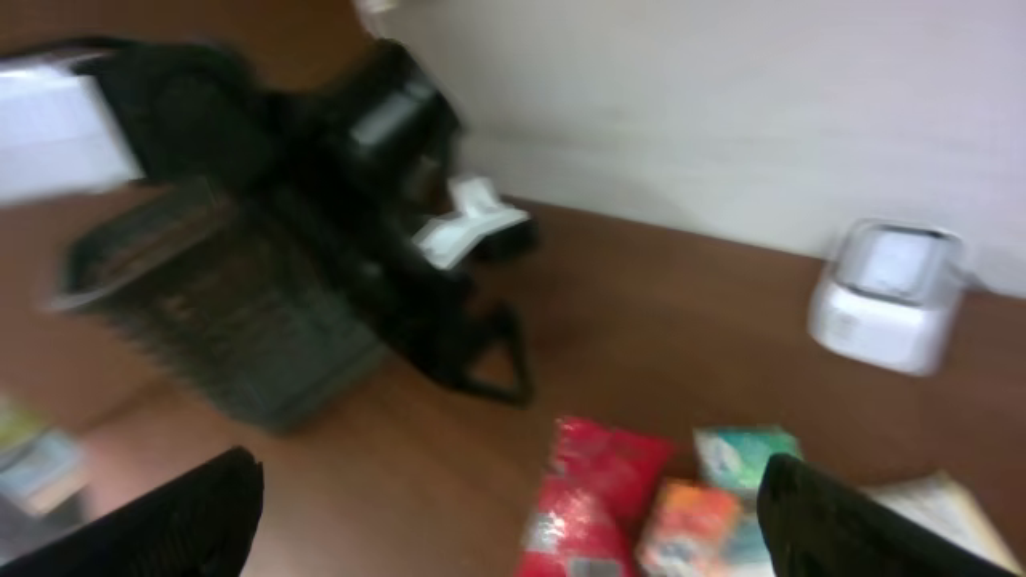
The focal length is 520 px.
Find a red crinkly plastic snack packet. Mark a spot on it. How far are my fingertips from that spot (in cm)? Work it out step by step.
Where the fingertips would meet: at (507, 477), depth ≈ 9.5 cm
Red crinkly plastic snack packet: at (606, 462), depth ≈ 44.1 cm
Ahead = object depth - fingertip depth = 44.1 - 9.5 = 34.6 cm
Right of the fingertips ≈ 8.4 cm
Down from the fingertips ≈ 11.4 cm
Distance = sqrt(ahead^2 + right^2 + down^2) = sqrt(34.6^2 + 8.4^2 + 11.4^2) = 37.4 cm
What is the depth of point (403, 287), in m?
0.312
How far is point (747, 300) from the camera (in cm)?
61.3
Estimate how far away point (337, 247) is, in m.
0.295
